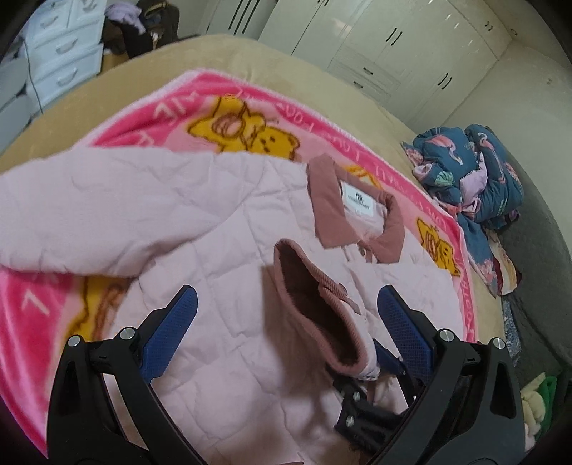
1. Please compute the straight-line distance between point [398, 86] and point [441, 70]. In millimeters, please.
631
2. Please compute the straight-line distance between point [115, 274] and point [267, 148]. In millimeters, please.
339
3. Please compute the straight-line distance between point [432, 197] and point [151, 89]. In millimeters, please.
1040
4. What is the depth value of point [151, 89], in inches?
14.6
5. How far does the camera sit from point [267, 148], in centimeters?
40.5
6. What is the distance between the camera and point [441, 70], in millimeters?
1535
